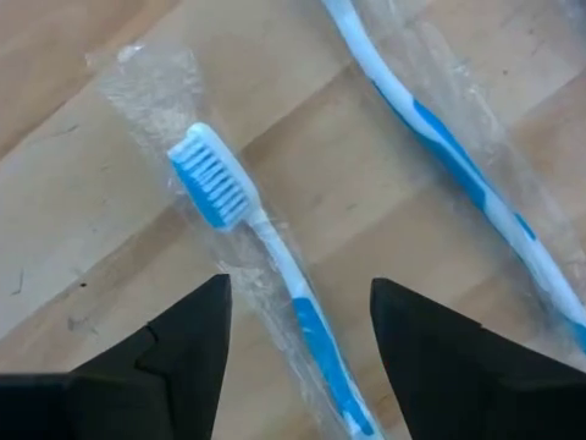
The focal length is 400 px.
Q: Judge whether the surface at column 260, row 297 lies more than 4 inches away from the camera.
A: yes
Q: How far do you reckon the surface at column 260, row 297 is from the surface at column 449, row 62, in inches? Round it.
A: 4 inches or so.
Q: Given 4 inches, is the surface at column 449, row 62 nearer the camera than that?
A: no
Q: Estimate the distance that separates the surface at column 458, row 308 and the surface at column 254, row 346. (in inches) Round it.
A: About 3 inches apart.
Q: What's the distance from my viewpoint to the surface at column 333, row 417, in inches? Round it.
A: The surface at column 333, row 417 sits about 7 inches away.
